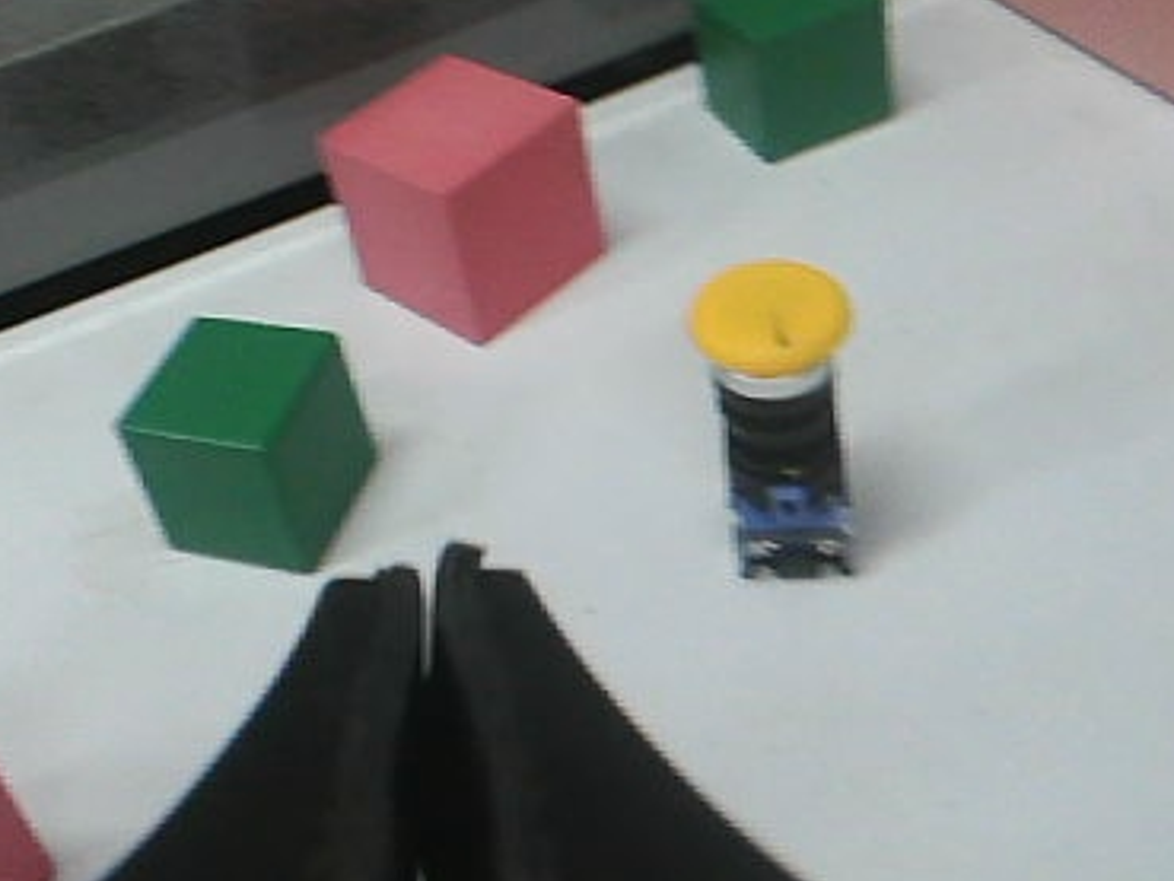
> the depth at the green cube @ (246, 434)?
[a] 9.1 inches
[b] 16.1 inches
b
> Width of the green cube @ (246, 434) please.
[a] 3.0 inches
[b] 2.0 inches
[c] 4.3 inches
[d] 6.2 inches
a
